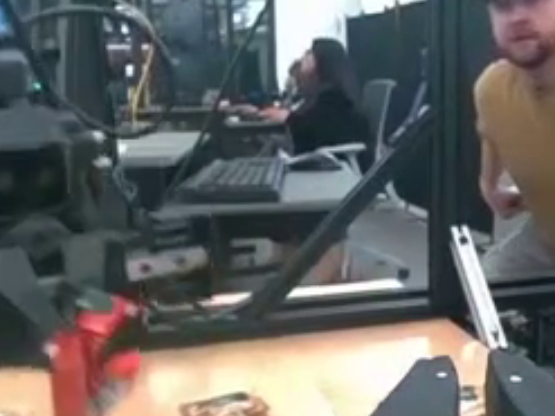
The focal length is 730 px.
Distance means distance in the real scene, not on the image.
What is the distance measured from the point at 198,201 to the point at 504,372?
1.183 metres

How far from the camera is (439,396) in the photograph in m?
0.085

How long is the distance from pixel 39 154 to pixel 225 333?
1.392 ft

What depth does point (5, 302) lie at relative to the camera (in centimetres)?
35.5

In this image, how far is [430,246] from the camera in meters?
0.822

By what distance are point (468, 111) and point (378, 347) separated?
0.934 feet

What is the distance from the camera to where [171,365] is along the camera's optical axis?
28.29 inches

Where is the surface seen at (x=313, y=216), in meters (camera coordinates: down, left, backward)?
(0.016, -0.065, -1.229)

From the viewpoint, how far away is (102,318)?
1.174 feet

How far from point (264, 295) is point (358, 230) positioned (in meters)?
0.200

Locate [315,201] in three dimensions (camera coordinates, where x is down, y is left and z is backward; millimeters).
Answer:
(-11, -70, -1260)

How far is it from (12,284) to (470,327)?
0.551 metres

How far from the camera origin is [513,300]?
2.719ft

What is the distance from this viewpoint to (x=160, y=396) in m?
0.648

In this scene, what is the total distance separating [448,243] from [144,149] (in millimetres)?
761

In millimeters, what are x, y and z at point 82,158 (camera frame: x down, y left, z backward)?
(-26, 102, -412)

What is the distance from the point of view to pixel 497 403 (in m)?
0.089

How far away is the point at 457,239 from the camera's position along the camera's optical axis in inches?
31.25
